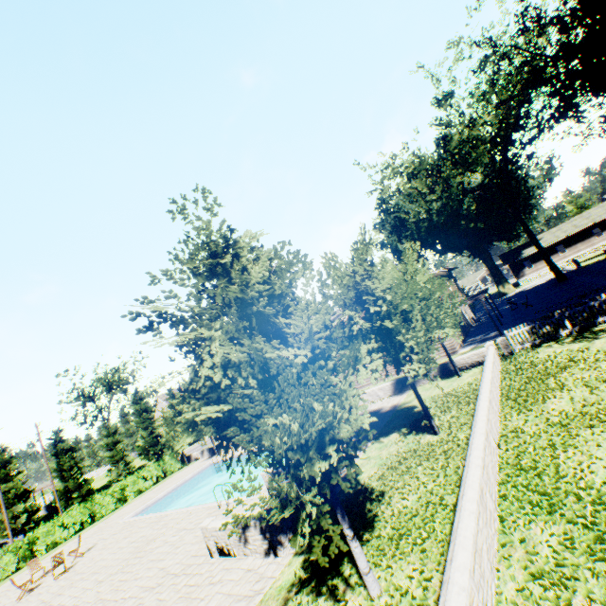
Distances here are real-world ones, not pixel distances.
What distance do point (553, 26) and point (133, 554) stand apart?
113 ft

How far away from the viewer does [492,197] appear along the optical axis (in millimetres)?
44188

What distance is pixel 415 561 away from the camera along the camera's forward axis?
5.96 metres

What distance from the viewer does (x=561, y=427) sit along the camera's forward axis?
7.96m

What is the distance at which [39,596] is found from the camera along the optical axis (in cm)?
1429

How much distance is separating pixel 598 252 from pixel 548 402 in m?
54.9

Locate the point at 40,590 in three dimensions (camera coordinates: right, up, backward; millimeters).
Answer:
(-13035, -14256, -15031)

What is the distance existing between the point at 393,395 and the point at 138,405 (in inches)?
1730

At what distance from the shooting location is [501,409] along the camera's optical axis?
10.6 meters

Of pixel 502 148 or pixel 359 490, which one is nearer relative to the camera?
pixel 359 490

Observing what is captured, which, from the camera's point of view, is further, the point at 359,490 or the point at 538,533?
the point at 359,490

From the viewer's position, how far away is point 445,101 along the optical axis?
30.0 meters

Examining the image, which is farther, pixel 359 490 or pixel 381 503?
pixel 359 490

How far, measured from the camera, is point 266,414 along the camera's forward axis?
6.09 meters

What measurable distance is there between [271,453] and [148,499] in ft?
84.4

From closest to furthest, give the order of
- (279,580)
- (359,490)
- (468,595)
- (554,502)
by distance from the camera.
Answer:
(468,595) < (554,502) < (279,580) < (359,490)

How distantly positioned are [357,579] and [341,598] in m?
0.51

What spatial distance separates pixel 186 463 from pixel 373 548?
31680 mm

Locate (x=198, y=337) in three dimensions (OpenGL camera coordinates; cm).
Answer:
(-213, -70, -616)

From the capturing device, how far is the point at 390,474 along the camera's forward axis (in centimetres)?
977

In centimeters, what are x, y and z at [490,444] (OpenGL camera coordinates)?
(495, -373, -798)

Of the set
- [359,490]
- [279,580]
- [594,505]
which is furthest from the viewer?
[359,490]

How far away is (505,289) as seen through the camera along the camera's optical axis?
4994 cm
